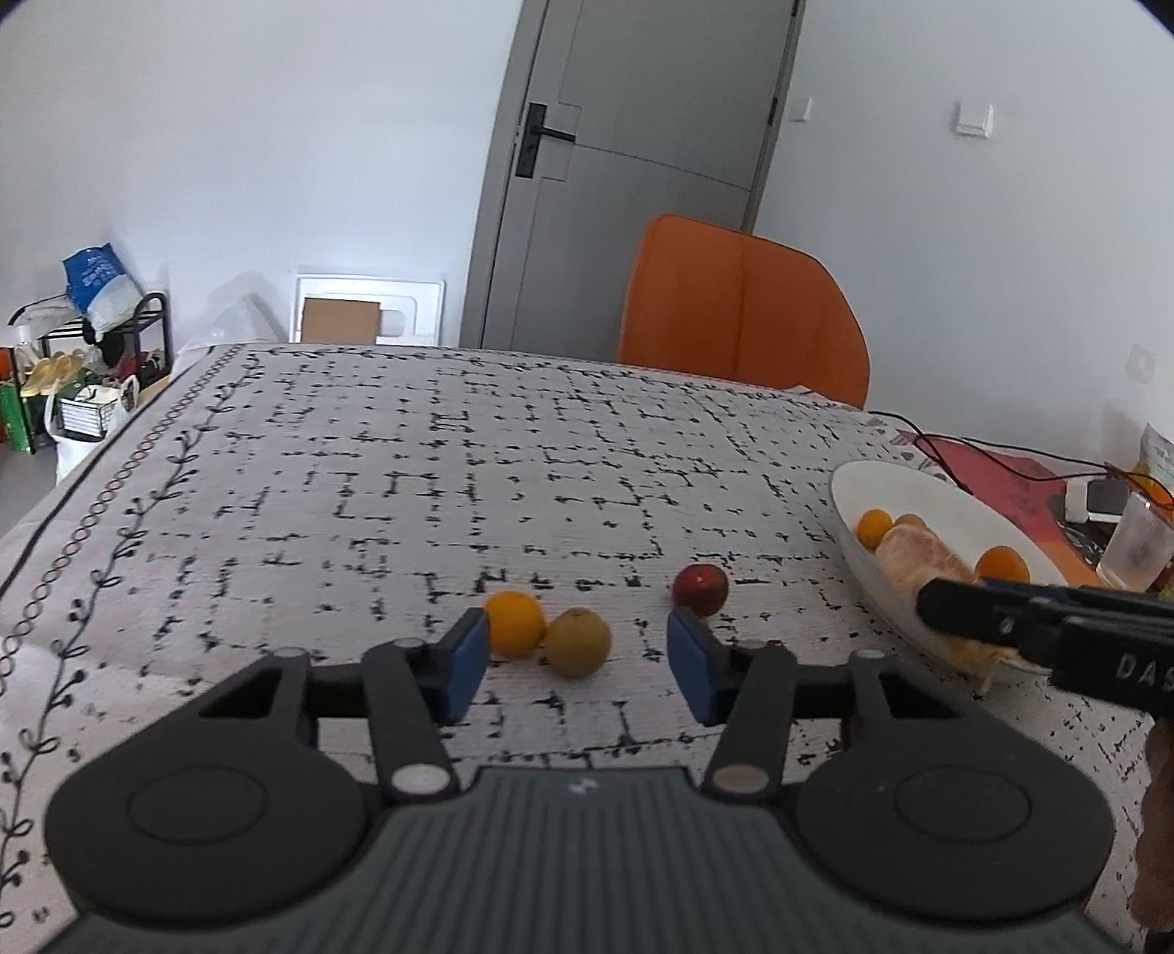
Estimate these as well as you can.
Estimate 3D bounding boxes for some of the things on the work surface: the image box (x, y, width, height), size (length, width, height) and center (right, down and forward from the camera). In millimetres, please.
- brown round fruit: [543, 608, 69, 71], [23, 16, 20], [-4, 63, 194] mm

